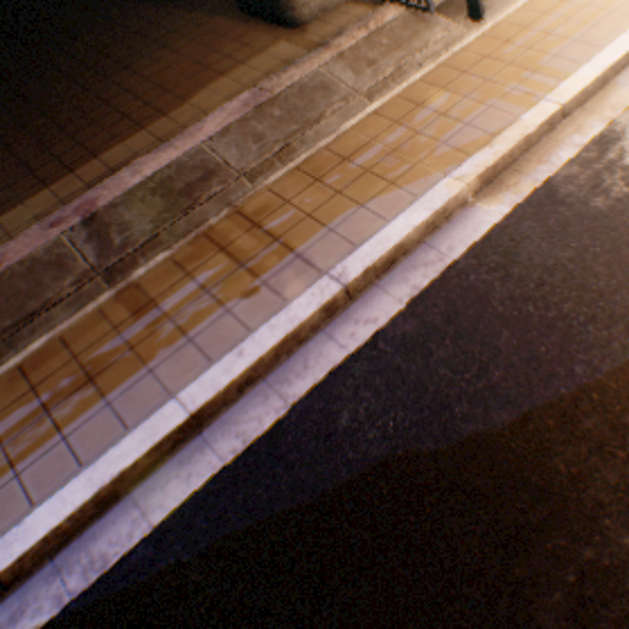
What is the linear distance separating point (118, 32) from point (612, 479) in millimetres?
8830

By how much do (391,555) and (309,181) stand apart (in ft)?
11.6

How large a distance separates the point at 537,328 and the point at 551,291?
0.36m

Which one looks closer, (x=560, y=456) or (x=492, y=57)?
(x=560, y=456)

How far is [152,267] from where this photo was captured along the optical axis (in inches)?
263

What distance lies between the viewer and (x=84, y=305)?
6.60 meters

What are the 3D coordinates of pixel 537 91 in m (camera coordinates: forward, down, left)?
(6.75, -2.23, -2.23)

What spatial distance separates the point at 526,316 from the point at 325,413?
164 cm

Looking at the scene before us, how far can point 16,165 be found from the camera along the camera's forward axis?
823 cm

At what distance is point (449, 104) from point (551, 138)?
1105 mm

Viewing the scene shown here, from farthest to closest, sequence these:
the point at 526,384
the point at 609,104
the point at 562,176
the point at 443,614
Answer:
1. the point at 609,104
2. the point at 562,176
3. the point at 526,384
4. the point at 443,614

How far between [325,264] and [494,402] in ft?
6.01

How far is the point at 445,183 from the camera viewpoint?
6.26 m

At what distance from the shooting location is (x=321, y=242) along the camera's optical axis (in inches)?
246

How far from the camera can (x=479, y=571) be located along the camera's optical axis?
14.4 feet

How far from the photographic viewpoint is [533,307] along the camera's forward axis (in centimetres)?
541

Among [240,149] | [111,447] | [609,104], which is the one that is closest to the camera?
[111,447]

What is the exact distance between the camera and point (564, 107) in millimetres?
6548

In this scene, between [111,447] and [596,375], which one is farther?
[111,447]

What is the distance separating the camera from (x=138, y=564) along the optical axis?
5.10 meters

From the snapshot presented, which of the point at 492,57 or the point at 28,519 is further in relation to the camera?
the point at 492,57

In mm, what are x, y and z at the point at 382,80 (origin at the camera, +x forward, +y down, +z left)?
(7557, -2586, -749)

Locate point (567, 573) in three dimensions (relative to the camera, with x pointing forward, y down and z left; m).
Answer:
(4.23, 1.39, -1.42)
